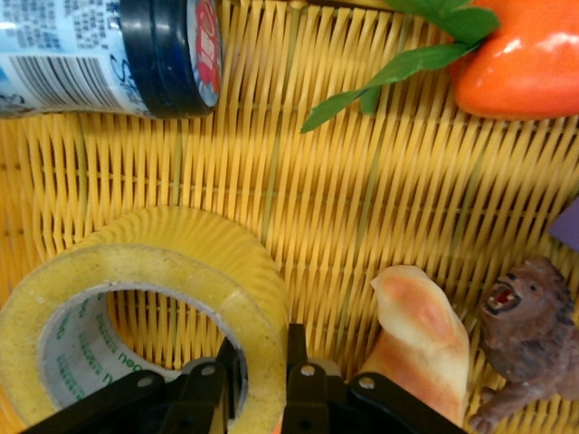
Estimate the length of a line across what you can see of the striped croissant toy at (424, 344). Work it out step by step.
True size ≈ 3.9 cm
Edge pixels: (377, 339), (469, 350)
Apparent size = √((469 − 377)² + (350 − 339)²) = 93 px
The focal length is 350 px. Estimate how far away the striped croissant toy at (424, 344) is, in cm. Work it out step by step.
Depth = focal length × true size / apparent size = 350 × 3.9 / 93 = 14.7 cm
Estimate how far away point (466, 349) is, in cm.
15.2
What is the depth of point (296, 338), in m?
0.143
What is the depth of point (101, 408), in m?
0.098
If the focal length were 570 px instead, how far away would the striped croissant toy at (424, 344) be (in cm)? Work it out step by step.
Depth = focal length × true size / apparent size = 570 × 3.9 / 93 = 23.9 cm
